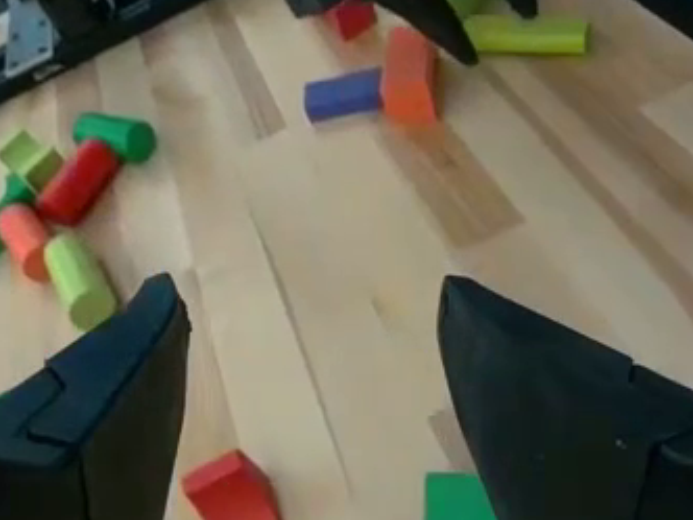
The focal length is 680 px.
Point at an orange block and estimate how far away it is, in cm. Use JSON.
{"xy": [408, 55], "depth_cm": 42.0}
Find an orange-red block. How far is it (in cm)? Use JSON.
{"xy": [228, 489], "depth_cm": 28.9}
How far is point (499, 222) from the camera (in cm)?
35.3
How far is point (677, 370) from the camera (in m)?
0.28
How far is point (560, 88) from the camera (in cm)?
39.5
